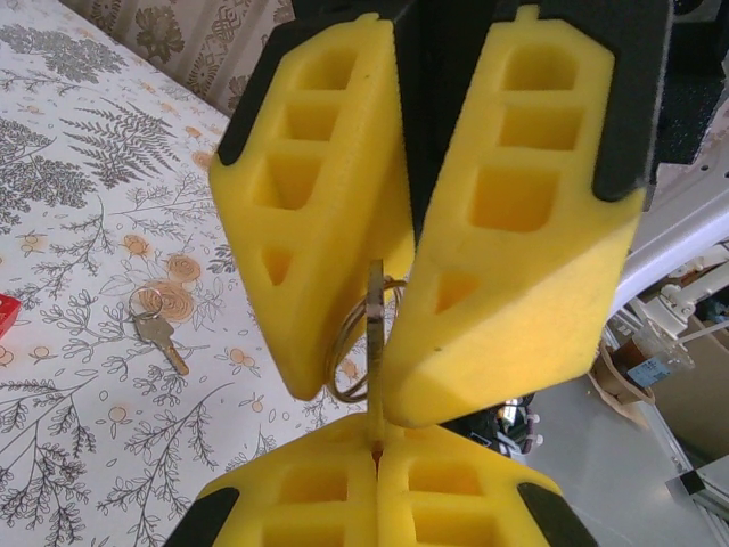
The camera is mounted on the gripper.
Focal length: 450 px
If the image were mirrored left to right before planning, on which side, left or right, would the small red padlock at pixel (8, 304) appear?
right
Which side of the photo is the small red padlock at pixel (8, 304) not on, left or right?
right
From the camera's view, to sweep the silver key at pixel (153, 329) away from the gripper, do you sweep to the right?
no
